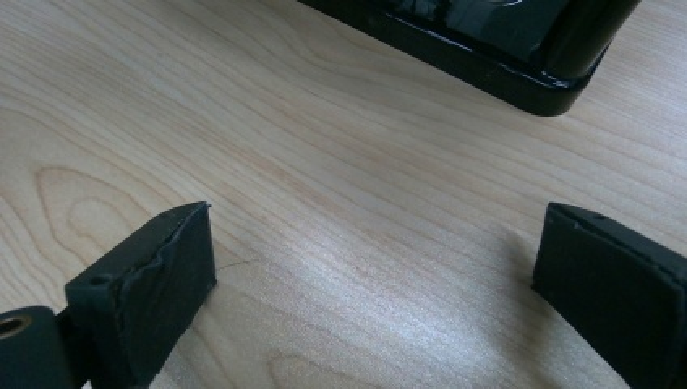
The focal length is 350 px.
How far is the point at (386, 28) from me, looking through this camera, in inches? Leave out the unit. 5.4
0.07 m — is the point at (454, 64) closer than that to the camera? no
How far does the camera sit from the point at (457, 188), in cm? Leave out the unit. 11.1
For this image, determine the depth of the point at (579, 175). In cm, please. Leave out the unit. 11.2
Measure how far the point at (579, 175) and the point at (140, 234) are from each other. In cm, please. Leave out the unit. 12.4
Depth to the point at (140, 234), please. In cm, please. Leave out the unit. 6.8
